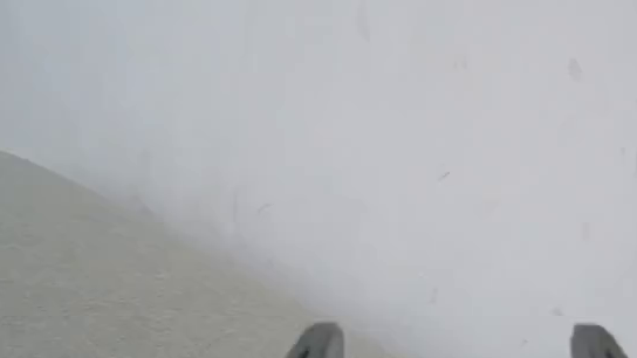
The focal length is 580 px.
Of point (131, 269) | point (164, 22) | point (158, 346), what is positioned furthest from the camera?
point (164, 22)

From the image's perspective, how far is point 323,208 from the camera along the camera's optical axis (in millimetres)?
667

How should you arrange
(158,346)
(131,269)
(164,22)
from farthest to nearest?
(164,22)
(131,269)
(158,346)

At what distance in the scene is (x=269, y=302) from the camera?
20.49 inches

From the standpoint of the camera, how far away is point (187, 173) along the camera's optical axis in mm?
796

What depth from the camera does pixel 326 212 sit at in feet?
2.187

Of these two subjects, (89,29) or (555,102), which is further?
(89,29)

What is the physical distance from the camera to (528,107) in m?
0.499

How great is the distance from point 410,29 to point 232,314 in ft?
0.974

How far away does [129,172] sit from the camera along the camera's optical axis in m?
0.865

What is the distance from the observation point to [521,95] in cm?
50.1

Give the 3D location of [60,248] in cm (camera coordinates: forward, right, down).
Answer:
(56.5, -21.8, 6.4)

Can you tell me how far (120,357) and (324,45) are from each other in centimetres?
35.6

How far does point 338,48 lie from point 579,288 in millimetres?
327

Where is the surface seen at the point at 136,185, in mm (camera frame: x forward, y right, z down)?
(862, -233, 15)

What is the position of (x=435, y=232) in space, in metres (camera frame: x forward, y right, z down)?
(0.580, 0.115, 0.050)

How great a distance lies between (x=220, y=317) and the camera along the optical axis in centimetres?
48.4

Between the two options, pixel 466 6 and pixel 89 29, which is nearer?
pixel 466 6

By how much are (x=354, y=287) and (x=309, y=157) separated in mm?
149

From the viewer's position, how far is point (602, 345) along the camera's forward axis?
0.090m

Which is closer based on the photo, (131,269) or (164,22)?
(131,269)

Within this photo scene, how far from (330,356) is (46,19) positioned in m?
0.886

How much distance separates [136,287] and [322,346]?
1.454 ft
